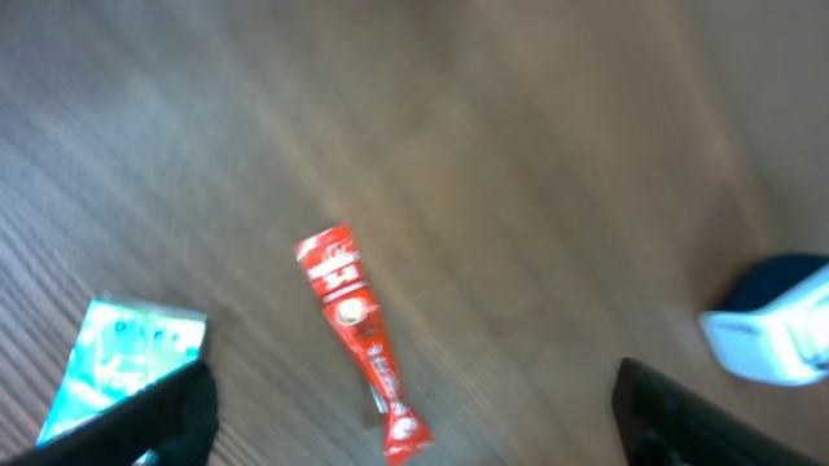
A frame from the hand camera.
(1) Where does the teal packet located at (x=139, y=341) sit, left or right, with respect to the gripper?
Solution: left
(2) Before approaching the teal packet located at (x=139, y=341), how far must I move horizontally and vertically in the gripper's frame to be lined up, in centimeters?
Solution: 13.4 left and 6.4 down
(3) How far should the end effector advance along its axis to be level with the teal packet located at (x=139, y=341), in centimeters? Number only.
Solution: 8.9
